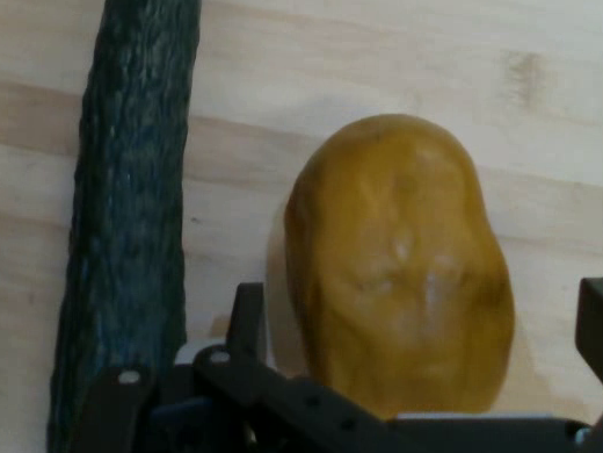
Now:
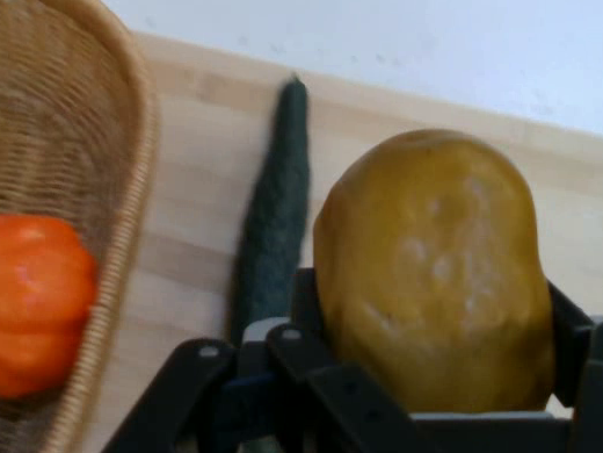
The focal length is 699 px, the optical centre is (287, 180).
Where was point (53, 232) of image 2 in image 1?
out of view
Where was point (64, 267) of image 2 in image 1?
out of view
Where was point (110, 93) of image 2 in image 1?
out of view
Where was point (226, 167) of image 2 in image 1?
out of view
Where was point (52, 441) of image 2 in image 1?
out of view
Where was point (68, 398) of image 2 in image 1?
out of view
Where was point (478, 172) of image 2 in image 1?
moved
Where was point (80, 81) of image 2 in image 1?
out of view
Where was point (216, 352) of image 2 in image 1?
on the gripper
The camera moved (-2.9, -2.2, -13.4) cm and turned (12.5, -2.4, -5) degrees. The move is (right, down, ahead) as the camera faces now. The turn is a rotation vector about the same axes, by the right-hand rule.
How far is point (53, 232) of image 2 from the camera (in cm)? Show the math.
In image 1: out of view, so can't triangulate
Depth ≈ 31.8 cm
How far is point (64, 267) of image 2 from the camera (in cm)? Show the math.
In image 1: out of view, so can't triangulate
Depth ≈ 30.9 cm
